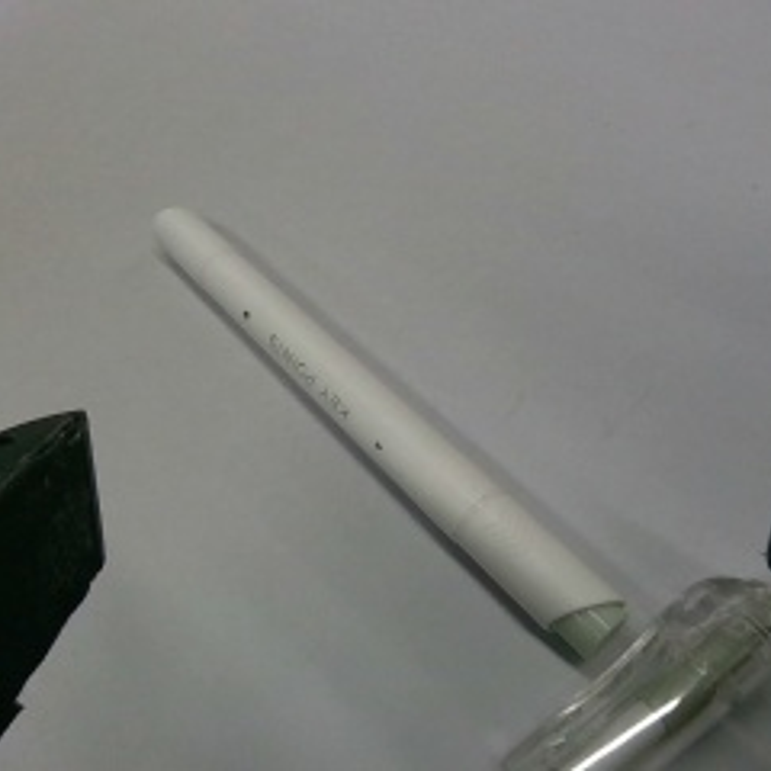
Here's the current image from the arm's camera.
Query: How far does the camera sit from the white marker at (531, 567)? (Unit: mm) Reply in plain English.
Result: Along the camera's viewing axis, the white marker at (531, 567) is 119 mm out.
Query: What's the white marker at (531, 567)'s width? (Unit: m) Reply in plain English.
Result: The white marker at (531, 567) is roughly 0.012 m across.
